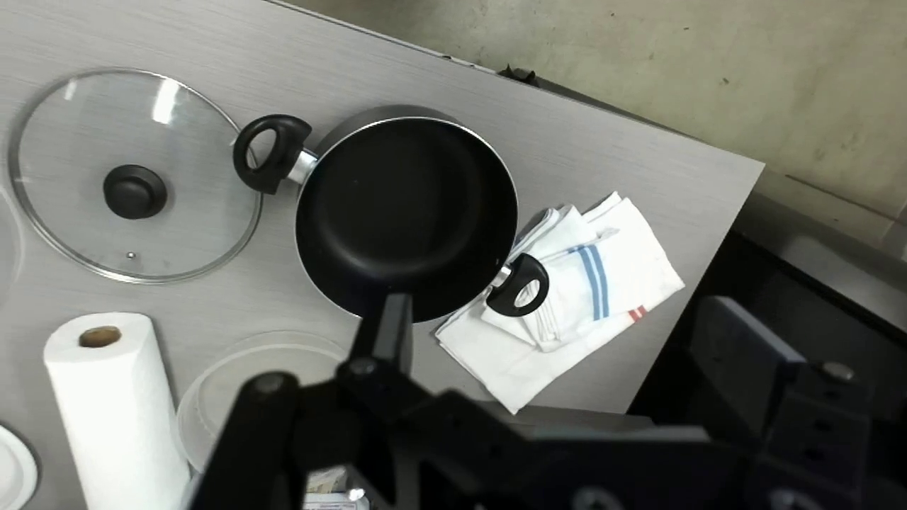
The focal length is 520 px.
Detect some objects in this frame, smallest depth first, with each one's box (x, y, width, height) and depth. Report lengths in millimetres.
- glass pot lid: [9, 69, 253, 214], 534 mm
- white paper towel roll: [44, 313, 145, 197], 560 mm
- black cooking pot: [233, 106, 315, 216], 636 mm
- white plate: [176, 331, 171, 141], 706 mm
- white folded towel: [435, 195, 248, 219], 789 mm

